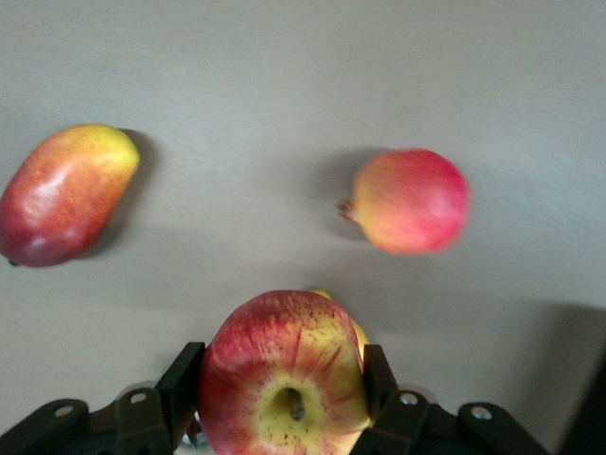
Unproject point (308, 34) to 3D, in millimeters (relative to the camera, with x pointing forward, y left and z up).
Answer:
(274, -4, 143)

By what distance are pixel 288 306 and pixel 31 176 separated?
20.5 centimetres

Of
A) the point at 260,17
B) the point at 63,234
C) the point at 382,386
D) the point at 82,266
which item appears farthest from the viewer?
the point at 82,266

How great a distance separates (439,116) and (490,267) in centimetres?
13.2

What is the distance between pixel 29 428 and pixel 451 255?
11.29 inches

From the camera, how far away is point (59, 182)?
0.238 m

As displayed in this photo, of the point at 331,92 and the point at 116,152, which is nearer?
the point at 116,152

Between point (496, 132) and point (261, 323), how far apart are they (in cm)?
25.1

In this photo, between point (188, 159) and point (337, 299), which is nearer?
point (188, 159)

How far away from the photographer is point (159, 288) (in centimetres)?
30.8

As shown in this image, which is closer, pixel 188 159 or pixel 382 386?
pixel 382 386

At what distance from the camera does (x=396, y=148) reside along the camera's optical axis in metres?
0.289

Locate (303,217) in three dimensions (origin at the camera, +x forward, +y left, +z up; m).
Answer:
(0.298, 0.000, 0.008)

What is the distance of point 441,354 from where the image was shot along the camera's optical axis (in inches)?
12.59

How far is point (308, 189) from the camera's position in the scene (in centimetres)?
29.4

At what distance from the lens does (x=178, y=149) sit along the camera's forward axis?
0.945ft

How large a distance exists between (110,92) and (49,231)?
113 mm

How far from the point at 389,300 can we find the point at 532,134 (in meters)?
0.174

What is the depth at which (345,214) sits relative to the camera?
0.844ft

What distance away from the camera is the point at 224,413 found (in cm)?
12.7

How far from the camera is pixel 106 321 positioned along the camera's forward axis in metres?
0.312

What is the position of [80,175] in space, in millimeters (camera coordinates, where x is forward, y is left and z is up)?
(241, 146, 34)

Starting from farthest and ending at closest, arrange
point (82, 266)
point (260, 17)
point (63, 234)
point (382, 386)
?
point (82, 266)
point (260, 17)
point (63, 234)
point (382, 386)
